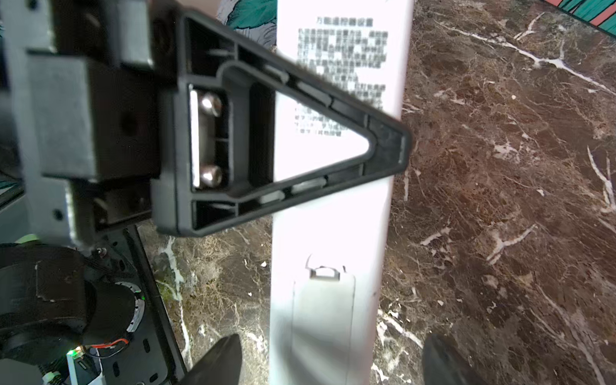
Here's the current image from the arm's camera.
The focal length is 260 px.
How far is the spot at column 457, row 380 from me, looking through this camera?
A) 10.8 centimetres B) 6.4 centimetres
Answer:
B
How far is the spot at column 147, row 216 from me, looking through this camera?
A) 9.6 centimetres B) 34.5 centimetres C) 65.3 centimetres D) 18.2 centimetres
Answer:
A
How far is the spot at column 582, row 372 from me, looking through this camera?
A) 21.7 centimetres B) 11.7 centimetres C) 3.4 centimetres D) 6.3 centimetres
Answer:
A
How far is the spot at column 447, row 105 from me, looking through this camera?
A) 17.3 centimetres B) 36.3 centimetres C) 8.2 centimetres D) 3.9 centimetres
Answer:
B
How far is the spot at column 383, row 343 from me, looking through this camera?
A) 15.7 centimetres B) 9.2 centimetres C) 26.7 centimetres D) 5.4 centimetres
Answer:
C
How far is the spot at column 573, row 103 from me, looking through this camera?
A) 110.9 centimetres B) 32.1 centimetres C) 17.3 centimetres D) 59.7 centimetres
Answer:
B
